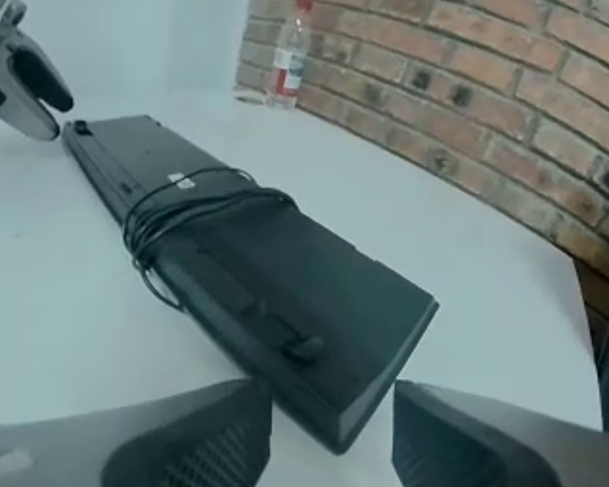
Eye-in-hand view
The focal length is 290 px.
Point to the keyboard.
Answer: (238, 263)
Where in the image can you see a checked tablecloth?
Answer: Checked tablecloth not found.
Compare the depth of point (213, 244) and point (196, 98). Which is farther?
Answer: Point (196, 98).
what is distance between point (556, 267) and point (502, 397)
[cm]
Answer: 29.6 centimeters.
